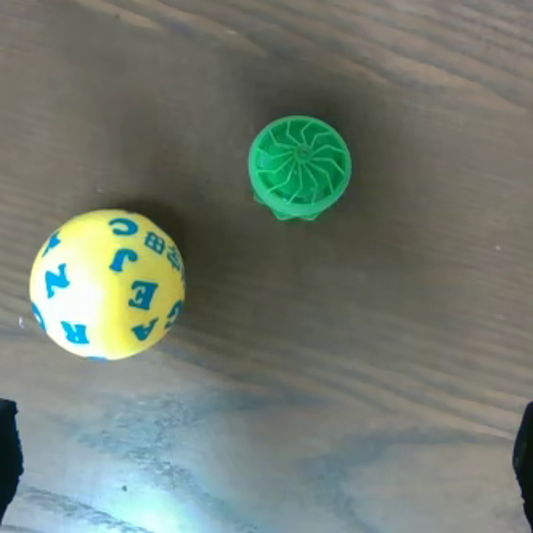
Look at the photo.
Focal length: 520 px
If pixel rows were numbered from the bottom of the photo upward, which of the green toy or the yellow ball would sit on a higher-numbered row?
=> the green toy
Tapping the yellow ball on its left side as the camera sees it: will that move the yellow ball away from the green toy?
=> no
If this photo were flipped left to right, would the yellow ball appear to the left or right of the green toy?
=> right
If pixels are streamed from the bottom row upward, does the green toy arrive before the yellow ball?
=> no
